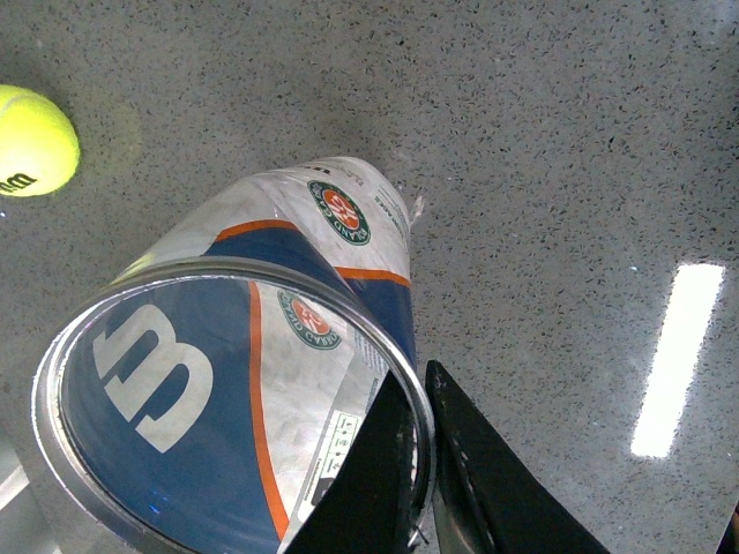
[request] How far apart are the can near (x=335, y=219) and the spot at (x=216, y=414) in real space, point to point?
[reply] About 6.5cm.
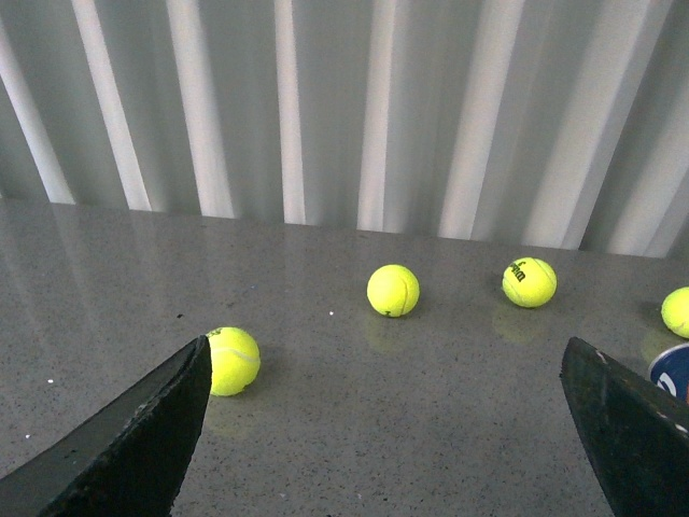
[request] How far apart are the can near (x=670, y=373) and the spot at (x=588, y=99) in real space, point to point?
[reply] About 41.7cm.
